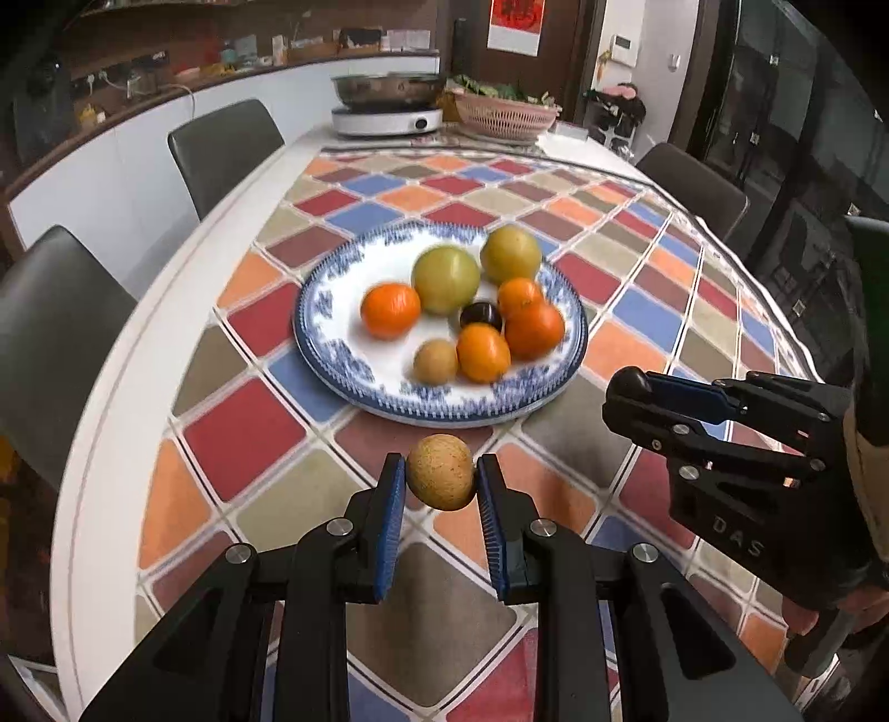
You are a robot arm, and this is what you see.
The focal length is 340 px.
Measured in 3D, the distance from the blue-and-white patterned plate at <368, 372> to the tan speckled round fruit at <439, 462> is 11 cm.
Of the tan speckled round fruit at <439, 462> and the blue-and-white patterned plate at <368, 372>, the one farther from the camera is the blue-and-white patterned plate.
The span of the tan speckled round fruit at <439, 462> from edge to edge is 2 cm.
